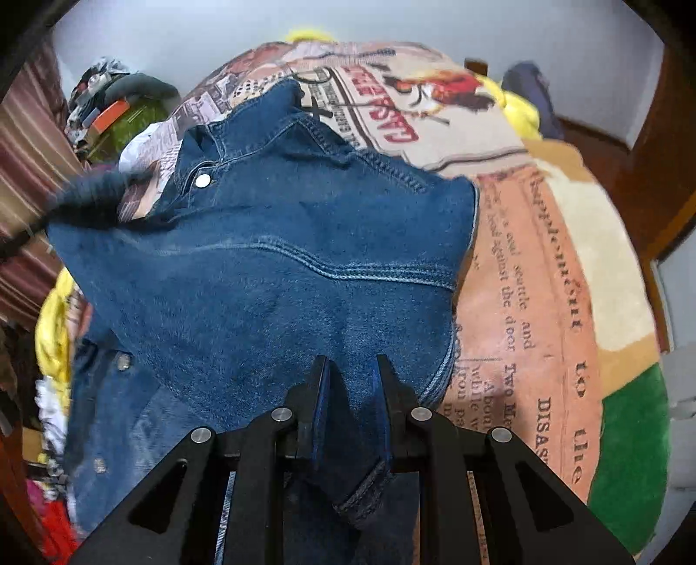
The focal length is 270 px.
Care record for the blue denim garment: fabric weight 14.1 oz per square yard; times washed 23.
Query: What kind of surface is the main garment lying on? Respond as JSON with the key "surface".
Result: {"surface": "a bed-like surface covered with printed fabric"}
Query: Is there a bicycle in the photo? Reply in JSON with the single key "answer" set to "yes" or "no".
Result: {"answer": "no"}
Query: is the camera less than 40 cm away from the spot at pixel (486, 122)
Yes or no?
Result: Yes.
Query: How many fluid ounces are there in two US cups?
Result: 16 fluid ounces
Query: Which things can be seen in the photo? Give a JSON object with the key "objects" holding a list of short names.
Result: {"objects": ["blue denim garment", "printed fabric with text", "striped curtain", "pile of clothes", "wall", "black gripper jaws"]}
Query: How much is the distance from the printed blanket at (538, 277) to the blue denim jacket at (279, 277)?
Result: Around 18 cm, point to point.
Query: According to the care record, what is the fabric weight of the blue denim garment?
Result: 14.1 oz per square yard
